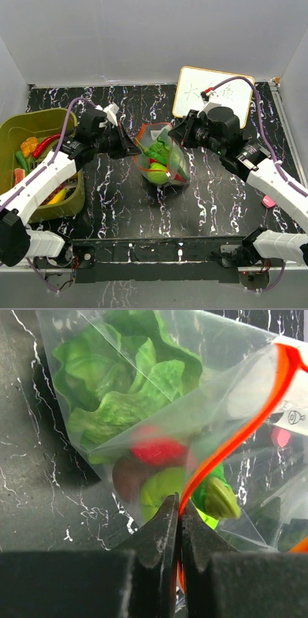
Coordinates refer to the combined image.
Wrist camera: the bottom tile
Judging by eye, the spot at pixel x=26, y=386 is 26.6 centimetres from the camera.
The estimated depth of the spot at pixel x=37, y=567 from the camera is 3.4 centimetres.
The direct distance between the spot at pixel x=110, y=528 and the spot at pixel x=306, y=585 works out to 33.1 centimetres.
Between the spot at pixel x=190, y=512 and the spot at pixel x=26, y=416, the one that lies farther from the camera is the spot at pixel x=26, y=416.
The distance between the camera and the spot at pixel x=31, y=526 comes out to 28.8 centimetres.
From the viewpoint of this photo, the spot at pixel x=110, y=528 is 34.6 centimetres away.
